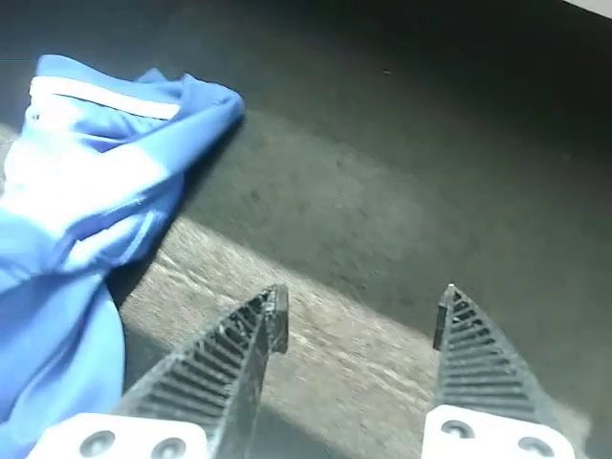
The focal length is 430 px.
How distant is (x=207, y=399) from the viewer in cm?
9.0

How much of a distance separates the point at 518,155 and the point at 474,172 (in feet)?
0.109

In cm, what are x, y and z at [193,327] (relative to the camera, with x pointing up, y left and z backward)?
(-6.7, 7.0, -28.1)

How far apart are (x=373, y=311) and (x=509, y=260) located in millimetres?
93

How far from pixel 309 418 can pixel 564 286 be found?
0.179 meters

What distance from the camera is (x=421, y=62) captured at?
322mm

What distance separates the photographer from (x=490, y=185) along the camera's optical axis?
29.4 cm

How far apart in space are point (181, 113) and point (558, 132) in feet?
0.870

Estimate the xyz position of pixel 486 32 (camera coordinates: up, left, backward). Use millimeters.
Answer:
(143, -137, -326)

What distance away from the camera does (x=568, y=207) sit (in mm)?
288

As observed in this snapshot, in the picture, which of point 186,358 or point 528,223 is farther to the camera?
point 528,223

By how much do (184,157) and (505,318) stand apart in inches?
9.23

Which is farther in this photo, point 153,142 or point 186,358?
point 153,142

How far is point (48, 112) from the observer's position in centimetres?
30.9

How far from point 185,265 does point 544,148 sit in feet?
0.846

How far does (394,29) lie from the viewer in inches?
13.01

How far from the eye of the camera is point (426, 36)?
0.327m

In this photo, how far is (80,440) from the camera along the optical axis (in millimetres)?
73

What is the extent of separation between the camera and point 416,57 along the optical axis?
0.323 metres

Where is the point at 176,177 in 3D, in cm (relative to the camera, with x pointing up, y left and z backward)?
(3.2, 8.6, -29.8)

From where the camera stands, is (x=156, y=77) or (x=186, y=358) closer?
(x=186, y=358)
